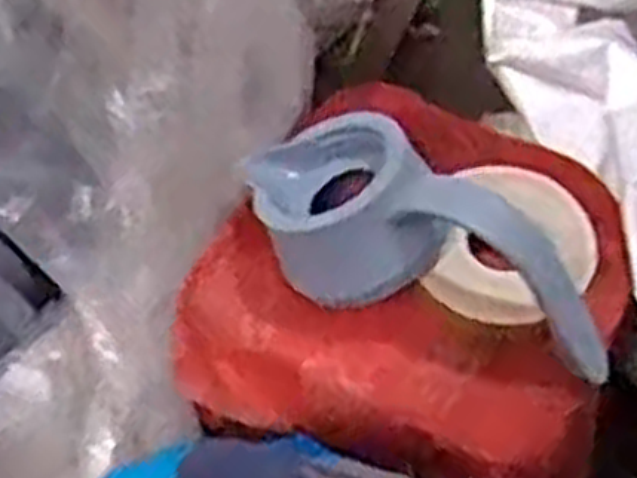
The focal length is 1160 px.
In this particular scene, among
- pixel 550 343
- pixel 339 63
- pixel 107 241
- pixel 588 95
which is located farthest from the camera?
pixel 339 63

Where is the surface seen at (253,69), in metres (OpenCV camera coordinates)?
(-0.039, -0.101, 0.689)

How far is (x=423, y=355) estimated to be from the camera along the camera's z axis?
612 mm

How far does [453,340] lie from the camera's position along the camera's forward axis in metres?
0.604

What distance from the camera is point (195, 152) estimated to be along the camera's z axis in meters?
0.659

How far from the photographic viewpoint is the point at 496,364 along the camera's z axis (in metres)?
0.597

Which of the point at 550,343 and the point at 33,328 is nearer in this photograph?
the point at 550,343

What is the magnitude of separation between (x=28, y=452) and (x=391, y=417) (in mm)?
207

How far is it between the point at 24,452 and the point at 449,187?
11.01 inches

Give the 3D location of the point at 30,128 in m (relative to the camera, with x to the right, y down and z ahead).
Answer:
(-0.151, -0.058, 0.606)

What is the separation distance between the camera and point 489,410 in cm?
58.8

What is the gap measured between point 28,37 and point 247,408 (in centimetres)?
23.1

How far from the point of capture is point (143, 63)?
0.619 m

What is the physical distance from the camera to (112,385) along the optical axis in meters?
0.673

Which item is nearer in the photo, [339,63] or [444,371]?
[444,371]

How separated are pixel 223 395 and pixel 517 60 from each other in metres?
0.278

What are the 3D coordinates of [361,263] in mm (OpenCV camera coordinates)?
(22, 12, 585)

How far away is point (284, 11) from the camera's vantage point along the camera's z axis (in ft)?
2.208

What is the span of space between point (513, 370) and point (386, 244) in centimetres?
9.6

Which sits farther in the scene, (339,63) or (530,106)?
(339,63)

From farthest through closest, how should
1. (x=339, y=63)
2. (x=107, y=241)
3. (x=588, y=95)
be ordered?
(x=339, y=63) > (x=588, y=95) > (x=107, y=241)

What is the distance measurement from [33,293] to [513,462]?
12.64 inches

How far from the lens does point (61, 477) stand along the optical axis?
0.671 metres
